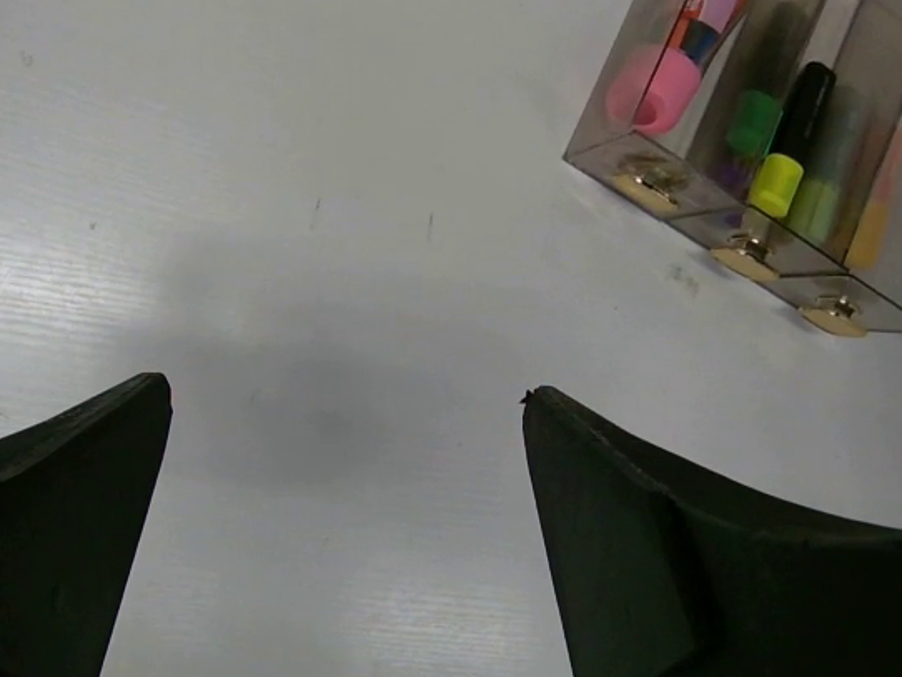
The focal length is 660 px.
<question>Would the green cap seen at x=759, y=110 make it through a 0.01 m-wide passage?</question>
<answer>no</answer>
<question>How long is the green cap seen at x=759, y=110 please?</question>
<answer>~1.5 in</answer>
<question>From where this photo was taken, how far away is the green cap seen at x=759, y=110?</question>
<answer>~15.1 in</answer>
